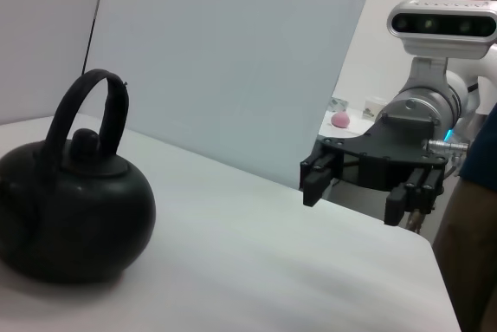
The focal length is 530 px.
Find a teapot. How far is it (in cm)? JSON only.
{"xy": [67, 211], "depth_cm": 36.7}
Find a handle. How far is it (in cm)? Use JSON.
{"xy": [117, 106], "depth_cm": 43.6}
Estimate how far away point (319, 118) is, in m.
0.800
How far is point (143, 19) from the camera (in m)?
0.841
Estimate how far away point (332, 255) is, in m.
0.602
